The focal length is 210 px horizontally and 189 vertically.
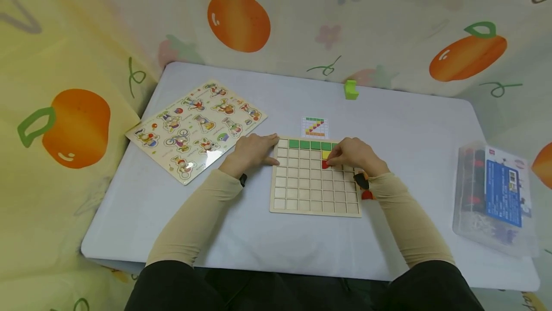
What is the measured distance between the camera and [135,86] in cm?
55.7

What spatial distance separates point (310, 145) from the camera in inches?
22.36

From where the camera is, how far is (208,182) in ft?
1.257

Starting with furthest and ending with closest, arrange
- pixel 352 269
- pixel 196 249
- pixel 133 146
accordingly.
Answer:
pixel 133 146, pixel 352 269, pixel 196 249

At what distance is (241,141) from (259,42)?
32.0 centimetres

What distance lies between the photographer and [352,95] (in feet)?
2.107

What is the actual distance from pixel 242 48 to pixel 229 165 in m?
0.398

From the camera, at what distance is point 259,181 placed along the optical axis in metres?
0.510

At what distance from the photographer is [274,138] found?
550 mm

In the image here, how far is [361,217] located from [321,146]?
0.222 m

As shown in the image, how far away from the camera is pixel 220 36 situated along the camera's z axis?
1.834ft

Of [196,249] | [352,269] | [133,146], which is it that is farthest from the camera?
[133,146]

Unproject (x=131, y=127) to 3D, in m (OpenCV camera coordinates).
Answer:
(-0.382, -0.080, 0.533)

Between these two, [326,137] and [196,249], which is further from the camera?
[326,137]

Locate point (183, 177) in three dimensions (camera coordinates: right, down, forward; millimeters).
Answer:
(-233, 58, 493)

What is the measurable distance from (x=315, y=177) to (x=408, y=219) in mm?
223

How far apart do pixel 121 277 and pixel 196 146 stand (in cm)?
37.2

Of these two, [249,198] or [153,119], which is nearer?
[249,198]

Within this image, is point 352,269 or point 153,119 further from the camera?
point 153,119

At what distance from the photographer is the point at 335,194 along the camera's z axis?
1.682 ft

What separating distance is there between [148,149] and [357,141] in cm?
50.7

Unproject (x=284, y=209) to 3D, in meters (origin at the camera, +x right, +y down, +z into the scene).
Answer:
(0.008, 0.140, 0.486)

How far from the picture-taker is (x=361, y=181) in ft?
1.627
